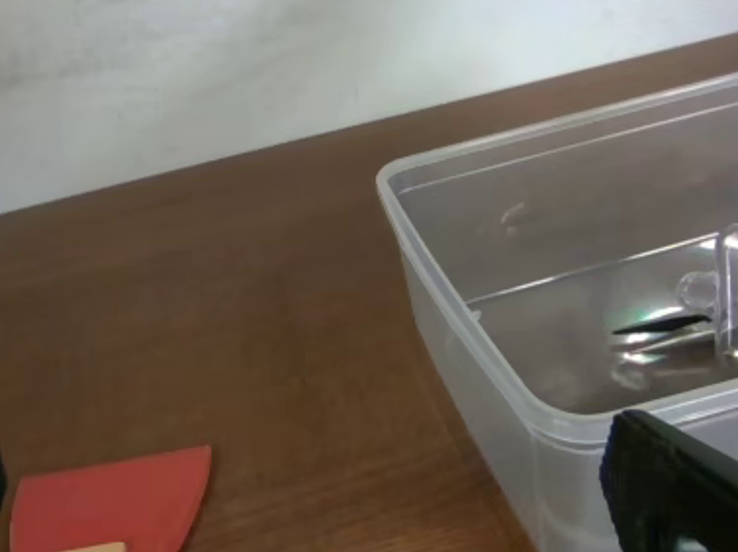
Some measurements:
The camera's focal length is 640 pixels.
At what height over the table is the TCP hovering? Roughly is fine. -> 17 cm
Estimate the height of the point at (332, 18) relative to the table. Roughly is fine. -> 11 cm
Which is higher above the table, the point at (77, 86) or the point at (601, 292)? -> The point at (77, 86)
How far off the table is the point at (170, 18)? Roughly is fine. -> 14 cm
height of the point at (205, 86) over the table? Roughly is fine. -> 7 cm
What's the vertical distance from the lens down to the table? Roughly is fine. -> 25 cm
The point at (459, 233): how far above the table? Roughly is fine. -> 5 cm
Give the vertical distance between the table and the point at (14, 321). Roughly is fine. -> 0 cm
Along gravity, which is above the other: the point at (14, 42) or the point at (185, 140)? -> The point at (14, 42)
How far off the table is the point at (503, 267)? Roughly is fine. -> 2 cm
